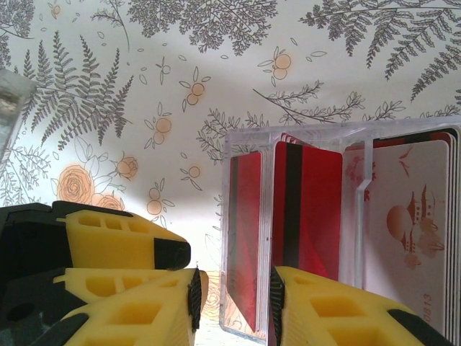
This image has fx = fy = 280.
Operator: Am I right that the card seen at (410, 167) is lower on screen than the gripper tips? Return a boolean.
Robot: false
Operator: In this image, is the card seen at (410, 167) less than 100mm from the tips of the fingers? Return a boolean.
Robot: true
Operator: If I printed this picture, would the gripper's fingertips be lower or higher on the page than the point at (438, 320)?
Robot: higher
